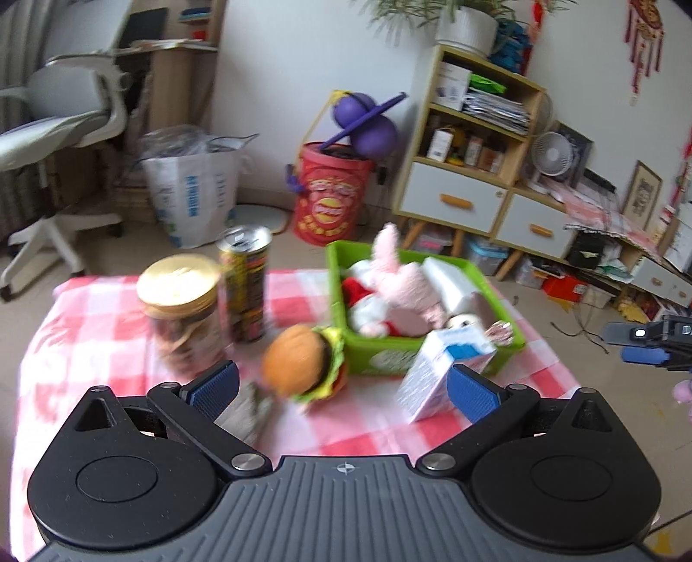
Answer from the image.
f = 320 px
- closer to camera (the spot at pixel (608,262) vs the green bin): the green bin
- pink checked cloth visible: yes
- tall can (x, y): (247,285)
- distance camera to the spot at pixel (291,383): 288mm
